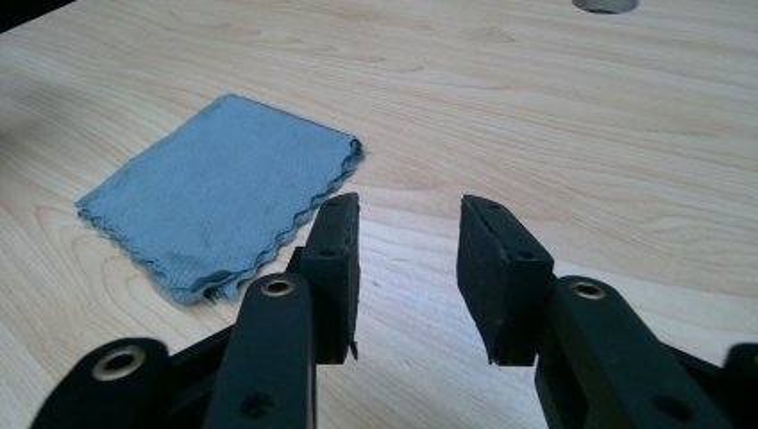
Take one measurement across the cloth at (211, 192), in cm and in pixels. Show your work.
Actual span ≈ 12.6 cm
Edge pixels: (143, 263), (287, 114)
Apparent span = √((287 - 143)² + (263 - 114)²) = 207 px
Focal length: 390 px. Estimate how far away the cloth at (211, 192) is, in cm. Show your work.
Distance from the camera = focal length × actual span / apparent span = 390 × 12.6 / 207 = 23.7 cm
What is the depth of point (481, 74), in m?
0.27
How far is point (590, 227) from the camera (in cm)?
17.9
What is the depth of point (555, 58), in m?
0.27
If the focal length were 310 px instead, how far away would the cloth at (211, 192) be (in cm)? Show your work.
Distance from the camera = focal length × actual span / apparent span = 310 × 12.6 / 207 = 18.9 cm
